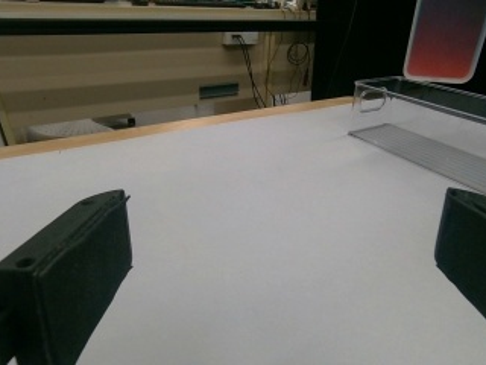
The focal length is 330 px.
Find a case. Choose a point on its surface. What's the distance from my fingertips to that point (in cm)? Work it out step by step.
Where the fingertips would meet: pixel (274, 204), depth ≈ 11.4 cm
Case: pixel (448, 41), depth ≈ 36.3 cm
Ahead = object depth - fingertip depth = 36.3 - 11.4 = 24.9 cm
Right of the fingertips ≈ 21.5 cm
Down from the fingertips ≈ -16.4 cm
Distance = sqrt(ahead^2 + right^2 + down^2) = sqrt(24.9^2 + 21.5^2 + (-16.4)^2) = 36.8 cm
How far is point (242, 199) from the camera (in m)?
0.309
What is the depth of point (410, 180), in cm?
35.5
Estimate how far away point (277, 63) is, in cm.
162.4
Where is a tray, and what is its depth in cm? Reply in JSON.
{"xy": [454, 152], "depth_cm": 38.7}
